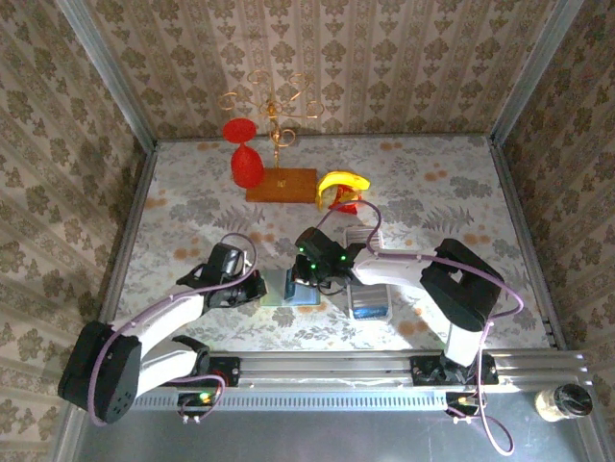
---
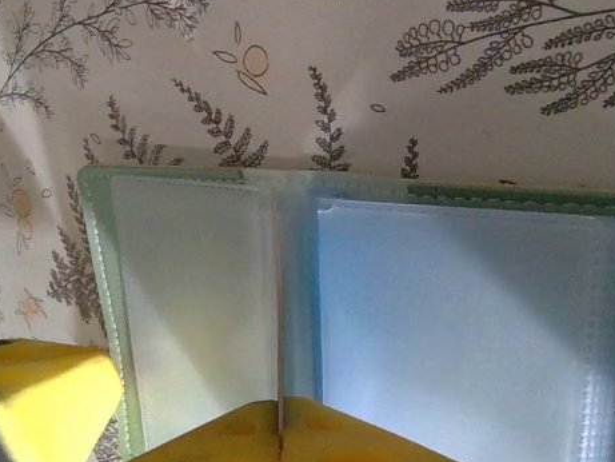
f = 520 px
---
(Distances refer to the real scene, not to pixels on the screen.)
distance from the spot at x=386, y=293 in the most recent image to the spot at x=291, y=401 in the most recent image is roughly 4 cm
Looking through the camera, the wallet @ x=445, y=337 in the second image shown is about 11 cm away.
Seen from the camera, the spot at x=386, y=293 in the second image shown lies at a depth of 11 cm.
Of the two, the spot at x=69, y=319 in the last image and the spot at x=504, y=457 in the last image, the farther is the spot at x=69, y=319 in the last image.
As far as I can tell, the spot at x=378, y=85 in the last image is 11 cm from the camera.
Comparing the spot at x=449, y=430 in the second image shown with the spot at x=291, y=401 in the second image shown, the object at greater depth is the spot at x=449, y=430 in the second image shown.
